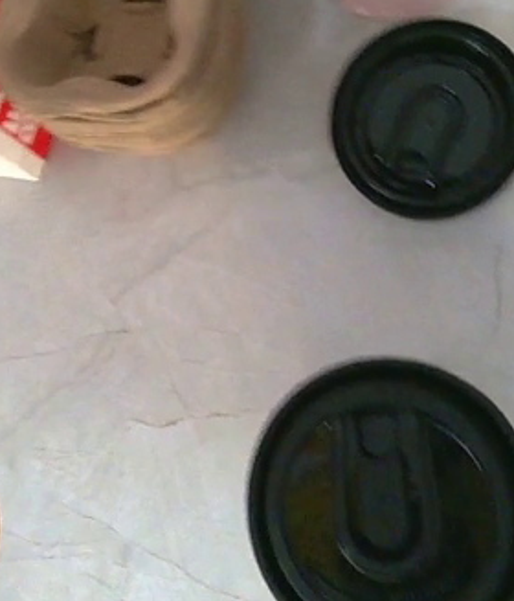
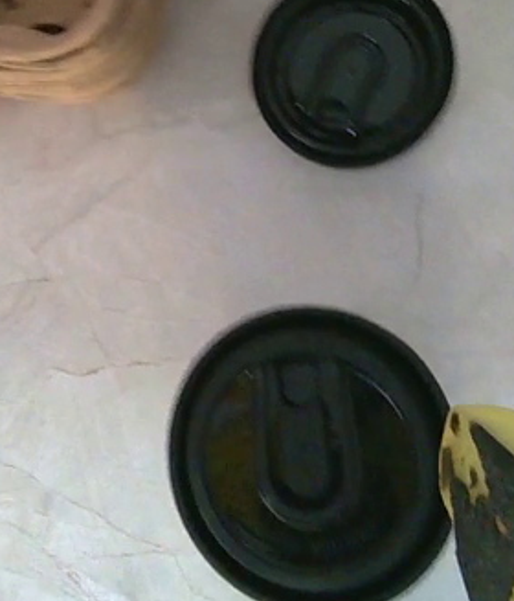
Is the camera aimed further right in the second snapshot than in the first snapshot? Yes
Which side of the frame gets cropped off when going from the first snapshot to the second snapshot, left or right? Left
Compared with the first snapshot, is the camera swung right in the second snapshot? Yes
